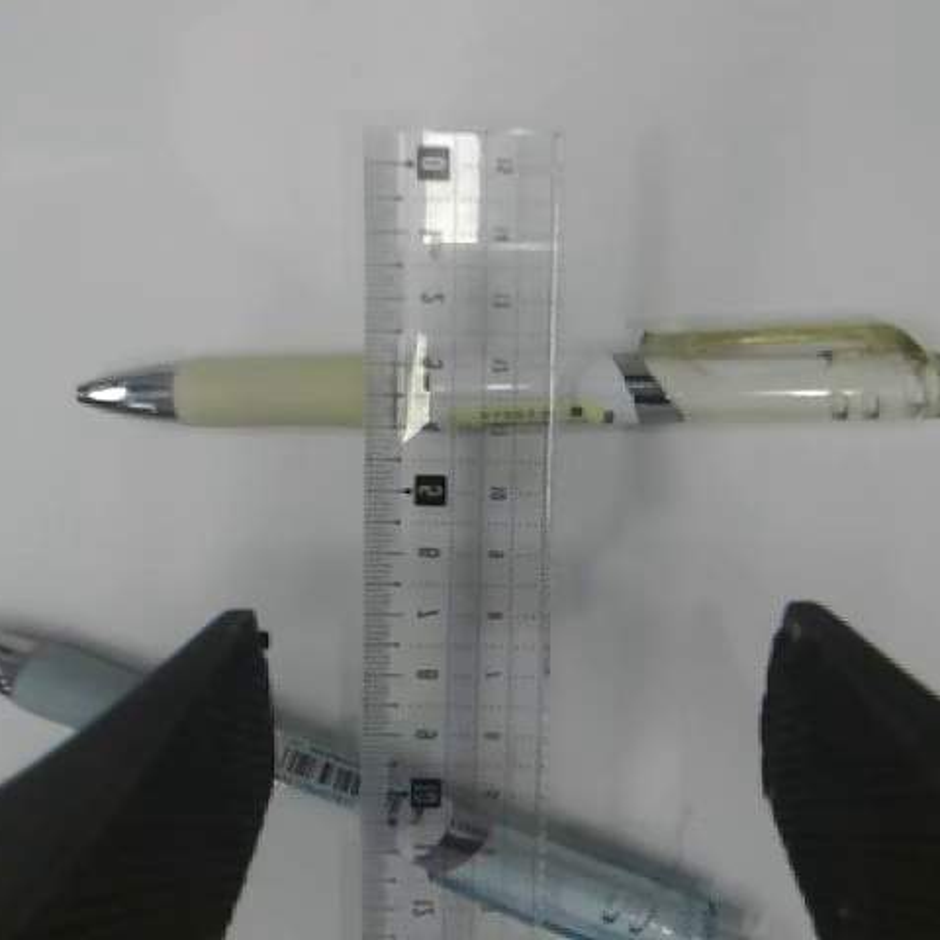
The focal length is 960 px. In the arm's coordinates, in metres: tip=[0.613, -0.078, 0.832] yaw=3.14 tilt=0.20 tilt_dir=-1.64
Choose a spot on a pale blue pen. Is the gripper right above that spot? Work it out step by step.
Pale blue pen: pixel (539, 882)
Spot straight below the gripper: (507, 546)
Error right in the picture ~ 0.005 m
Error up in the picture ~ -0.059 m
Picture right, in the arm's axes = (cos(yaw), sin(yaw)) = (cos(3.14), sin(3.14)) = (-1.000, 0.002)
Picture up, in the arm's axes = (-sin(yaw), cos(yaw)) = (-0.002, -1.000)
Move = error right * picture right + error up * picture up = 0.005 * (-1.000, 0.002) + (-0.059) * (-0.002, -1.000) = (-0.005, 0.059) m
New position = tip + move = (0.613, -0.078) + (-0.005, 0.059) = (0.608, -0.019) m
Distance to move = sqrt((-0.005)**2 + 0.059**2) = 0.059 m
Lined up (within 0.02 m)? 0.059 >= 0.02, so no
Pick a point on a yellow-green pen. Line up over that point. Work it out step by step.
Yellow-green pen: pixel (539, 386)
Spot straight below the gripper: (507, 546)
Error right in the picture ~ 0.006 m
Error up in the picture ~ 0.025 m
Picture right, in the arm's axes = (cos(yaw), sin(yaw)) = (cos(3.14), sin(3.14)) = (-1.000, 0.002)
Picture up, in the arm's axes = (-sin(yaw), cos(yaw)) = (-0.002, -1.000)
Move = error right * picture right + error up * picture up = 0.006 * (-1.000, 0.002) + 0.025 * (-0.002, -1.000) = (-0.006, -0.025) m
New position = tip + move = (0.613, -0.078) + (-0.006, -0.025) = (0.607, -0.103) m
Distance to move = sqrt((-0.006)**2 + (-0.025)**2) = 0.026 m
Lined up already (within 0.02 m)? 0.026 >= 0.02, so no
